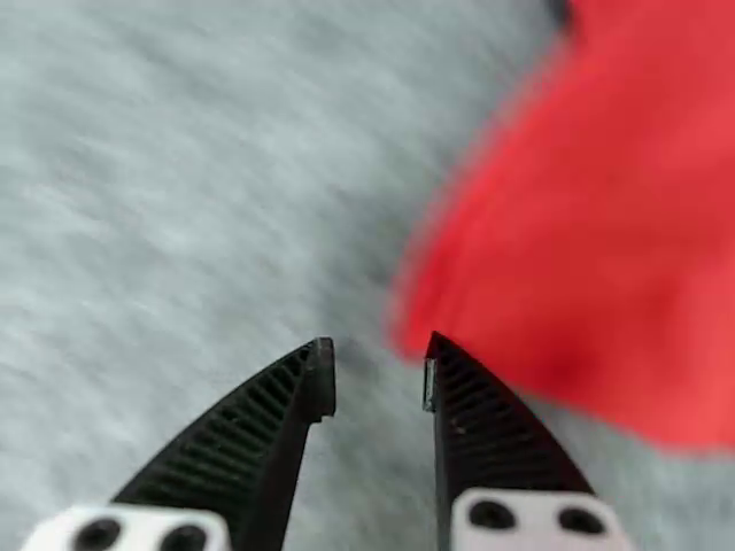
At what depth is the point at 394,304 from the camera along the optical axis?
14.0cm

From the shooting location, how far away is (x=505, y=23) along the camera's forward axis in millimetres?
123

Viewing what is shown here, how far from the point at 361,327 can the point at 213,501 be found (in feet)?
0.222

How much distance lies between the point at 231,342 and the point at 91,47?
7.7 cm

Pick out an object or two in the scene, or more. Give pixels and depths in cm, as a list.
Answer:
- red shirt [586, 254]: 12.8 cm

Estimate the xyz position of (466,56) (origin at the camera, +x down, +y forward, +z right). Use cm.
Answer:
(-5.1, 12.5, 2.7)

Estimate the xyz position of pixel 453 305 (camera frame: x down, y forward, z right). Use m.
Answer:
(0.009, 0.134, 0.026)

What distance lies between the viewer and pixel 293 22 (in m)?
0.120

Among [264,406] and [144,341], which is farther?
[144,341]

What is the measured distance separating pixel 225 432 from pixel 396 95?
85 mm

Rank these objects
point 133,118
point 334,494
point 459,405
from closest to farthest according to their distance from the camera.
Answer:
point 459,405, point 133,118, point 334,494

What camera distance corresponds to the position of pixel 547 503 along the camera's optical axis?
7.6 centimetres

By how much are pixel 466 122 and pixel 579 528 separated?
0.091 m

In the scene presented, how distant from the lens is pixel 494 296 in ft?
0.431

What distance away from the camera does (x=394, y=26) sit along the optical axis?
0.401 ft

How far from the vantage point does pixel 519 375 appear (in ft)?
0.451

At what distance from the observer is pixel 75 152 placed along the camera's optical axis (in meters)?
0.123

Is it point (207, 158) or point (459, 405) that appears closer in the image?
point (459, 405)
